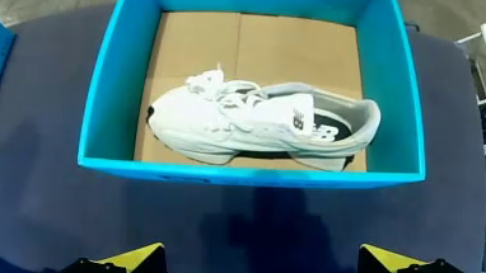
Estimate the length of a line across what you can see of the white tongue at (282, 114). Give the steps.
Physical size ~ 6.8 cm
Opposite edges: (252, 114), (313, 114)
Size in pixels = 313 - 252 = 61 px
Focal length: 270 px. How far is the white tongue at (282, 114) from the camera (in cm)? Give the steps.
Distance = focal length * physical size / size in pixels = 270 * 6.8 / 61 = 30.1 cm
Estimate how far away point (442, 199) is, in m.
0.405
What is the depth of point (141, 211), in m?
0.356
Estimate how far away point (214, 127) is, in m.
0.301
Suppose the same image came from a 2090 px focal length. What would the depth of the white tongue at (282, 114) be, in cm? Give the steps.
Distance = focal length * physical size / size in pixels = 2090 * 6.8 / 61 = 233.0 cm
